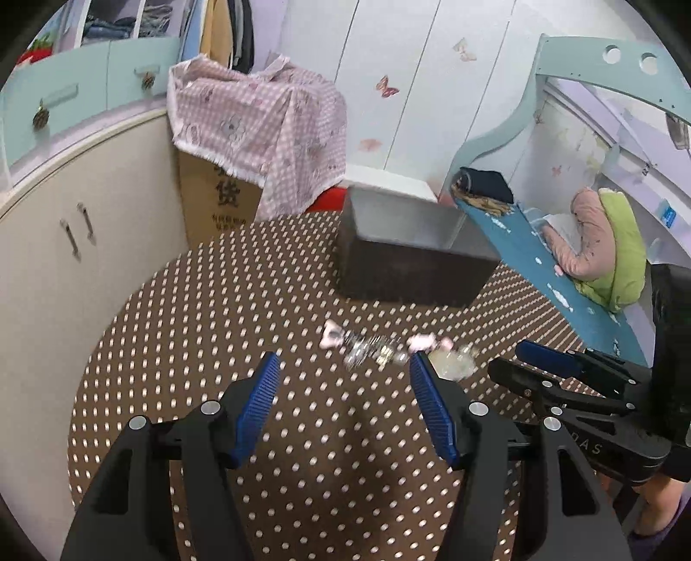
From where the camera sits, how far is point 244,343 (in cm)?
19.0

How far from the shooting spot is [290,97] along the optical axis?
0.610 meters

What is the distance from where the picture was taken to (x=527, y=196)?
1443mm

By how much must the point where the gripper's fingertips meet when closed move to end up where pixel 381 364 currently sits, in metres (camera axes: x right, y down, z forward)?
(0.027, 0.023, 0.070)

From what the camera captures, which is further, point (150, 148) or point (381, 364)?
point (150, 148)

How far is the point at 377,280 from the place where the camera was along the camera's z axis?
0.227 m

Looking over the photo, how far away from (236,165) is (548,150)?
5.857 ft

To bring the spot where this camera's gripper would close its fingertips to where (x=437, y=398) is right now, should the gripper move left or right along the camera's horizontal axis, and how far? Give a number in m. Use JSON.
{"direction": "right", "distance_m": 0.032}

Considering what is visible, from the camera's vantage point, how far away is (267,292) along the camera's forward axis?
22.9 centimetres

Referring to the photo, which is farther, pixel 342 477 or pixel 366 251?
pixel 366 251

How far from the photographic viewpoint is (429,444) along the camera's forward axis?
159 mm

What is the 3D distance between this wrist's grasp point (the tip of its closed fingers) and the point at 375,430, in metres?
0.070

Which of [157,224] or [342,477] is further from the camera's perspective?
[157,224]

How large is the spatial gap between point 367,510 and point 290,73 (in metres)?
1.491

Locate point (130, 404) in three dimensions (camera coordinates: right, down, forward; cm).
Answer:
(-15.1, 8.1, 12.8)

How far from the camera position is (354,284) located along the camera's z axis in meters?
0.229

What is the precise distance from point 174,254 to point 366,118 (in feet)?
3.953

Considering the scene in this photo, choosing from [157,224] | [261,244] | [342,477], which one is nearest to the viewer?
[342,477]

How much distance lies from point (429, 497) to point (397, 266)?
179 millimetres

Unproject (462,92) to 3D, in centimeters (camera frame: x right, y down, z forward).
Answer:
(63.9, -109.0, 108.0)

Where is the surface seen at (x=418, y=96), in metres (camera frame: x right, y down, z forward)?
(0.392, -1.059, 1.142)

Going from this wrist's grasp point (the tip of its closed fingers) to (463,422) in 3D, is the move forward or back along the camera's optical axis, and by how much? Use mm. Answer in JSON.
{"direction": "back", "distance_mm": 60}

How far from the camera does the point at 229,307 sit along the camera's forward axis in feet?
0.683

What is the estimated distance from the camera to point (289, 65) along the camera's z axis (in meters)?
0.966

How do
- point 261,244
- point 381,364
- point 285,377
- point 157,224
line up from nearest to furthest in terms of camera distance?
point 285,377 → point 381,364 → point 261,244 → point 157,224

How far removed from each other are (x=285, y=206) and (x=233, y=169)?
0.673 ft

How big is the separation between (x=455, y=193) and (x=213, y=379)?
1485 mm
